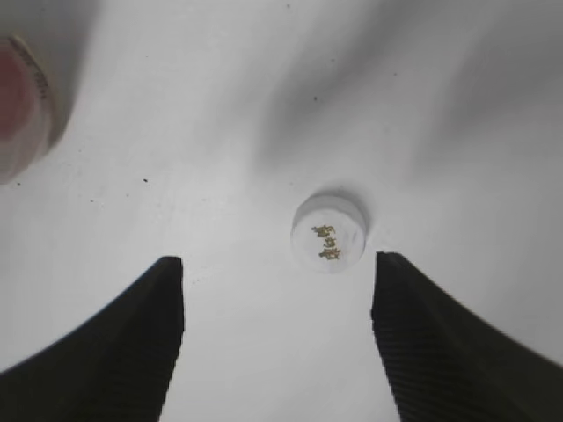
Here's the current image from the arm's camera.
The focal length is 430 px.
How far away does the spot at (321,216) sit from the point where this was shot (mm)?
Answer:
Around 155 millimeters
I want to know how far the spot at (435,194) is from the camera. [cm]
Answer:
Around 15.5 centimeters
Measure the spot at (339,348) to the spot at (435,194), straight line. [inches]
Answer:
Around 3.2 inches
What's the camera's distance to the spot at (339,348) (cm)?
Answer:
Around 19.0 centimeters
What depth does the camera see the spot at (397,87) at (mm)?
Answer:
Around 142 millimeters
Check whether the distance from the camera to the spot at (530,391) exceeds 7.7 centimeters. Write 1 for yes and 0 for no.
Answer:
0
